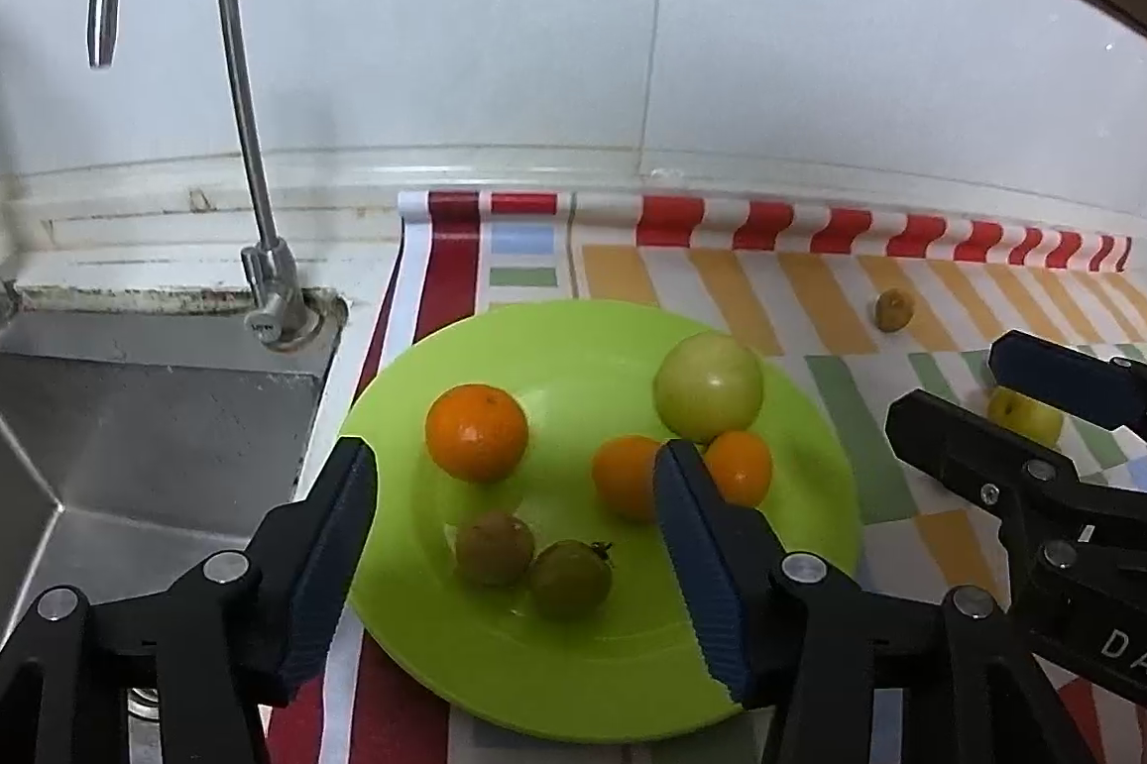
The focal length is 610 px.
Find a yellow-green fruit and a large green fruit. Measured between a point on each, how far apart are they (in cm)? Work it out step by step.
Yellow-green fruit: at (1025, 411), depth ≈ 22.9 cm
Large green fruit: at (711, 381), depth ≈ 24.3 cm
Offset in the image plane ≈ 18.5 cm
Depth offset = 24.3 − 22.9 = 1.4 cm
Straight-line distance = √(offset in the image plane² + depth offset²) = √(18.5² + 1.4²) = 18.6 cm
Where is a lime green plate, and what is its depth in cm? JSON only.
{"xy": [623, 671], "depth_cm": 17.5}
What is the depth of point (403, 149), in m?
0.385
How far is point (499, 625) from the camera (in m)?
0.191
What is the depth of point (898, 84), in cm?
34.9
